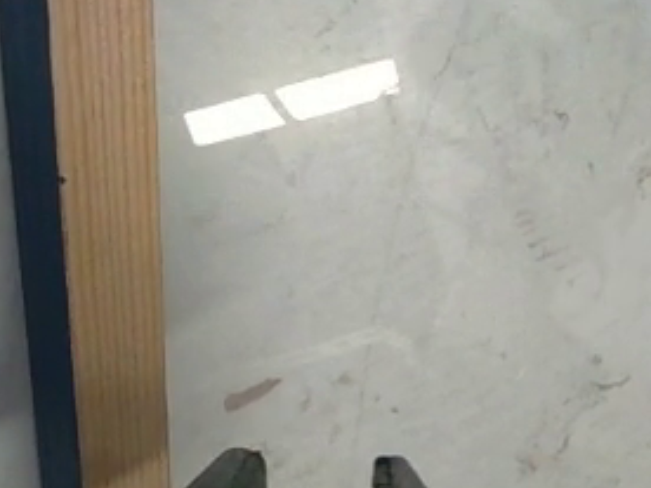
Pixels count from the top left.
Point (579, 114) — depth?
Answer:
The depth is 22.5 centimetres.
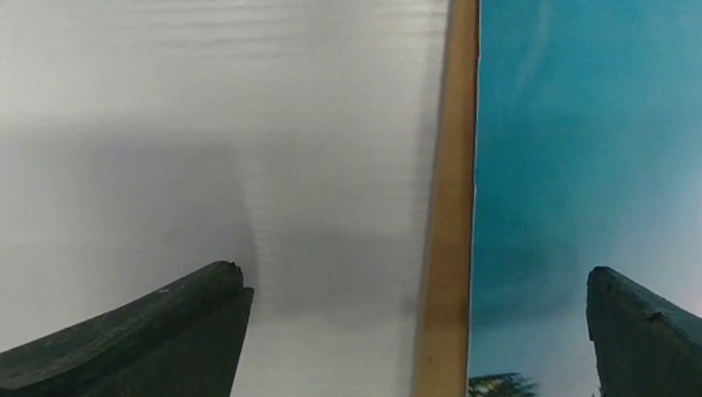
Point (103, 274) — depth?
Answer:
The depth is 15.8 centimetres.
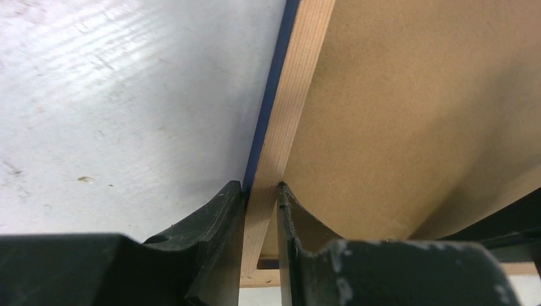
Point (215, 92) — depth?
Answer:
The depth is 13.2 centimetres.
